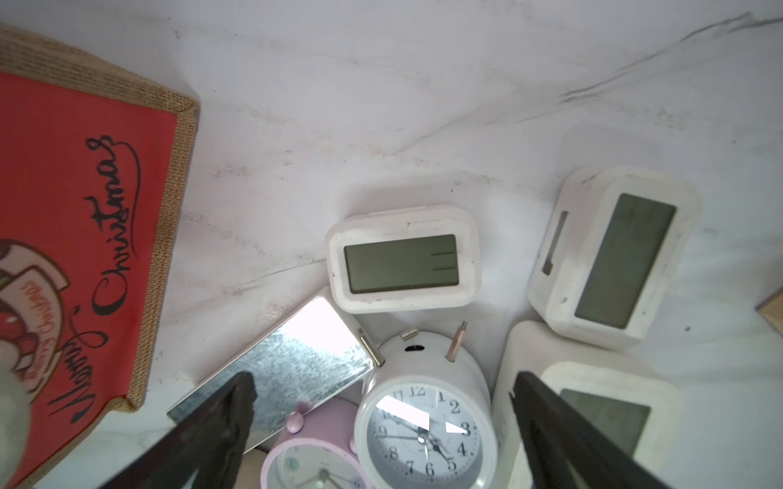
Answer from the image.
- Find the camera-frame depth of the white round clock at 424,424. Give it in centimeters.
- About 16.5 cm
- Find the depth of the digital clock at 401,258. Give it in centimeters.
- About 15.9 cm
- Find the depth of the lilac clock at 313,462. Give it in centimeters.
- About 19.7 cm
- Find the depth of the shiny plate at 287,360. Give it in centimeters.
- About 18.6 cm
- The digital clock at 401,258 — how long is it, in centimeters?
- About 8.8 cm
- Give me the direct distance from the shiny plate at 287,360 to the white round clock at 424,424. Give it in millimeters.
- About 96 mm
